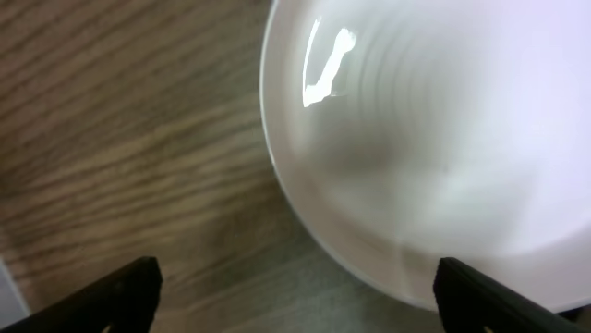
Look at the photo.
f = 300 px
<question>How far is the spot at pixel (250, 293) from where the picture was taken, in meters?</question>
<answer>0.155 m.</answer>
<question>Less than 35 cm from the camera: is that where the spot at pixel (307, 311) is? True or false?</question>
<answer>True.</answer>
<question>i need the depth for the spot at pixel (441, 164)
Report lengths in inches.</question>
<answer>5.4 in.</answer>
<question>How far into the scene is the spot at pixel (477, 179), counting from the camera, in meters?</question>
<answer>0.136 m.</answer>
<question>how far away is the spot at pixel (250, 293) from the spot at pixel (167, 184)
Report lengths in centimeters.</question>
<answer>7.0 cm.</answer>
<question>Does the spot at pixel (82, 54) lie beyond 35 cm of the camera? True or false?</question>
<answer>False.</answer>
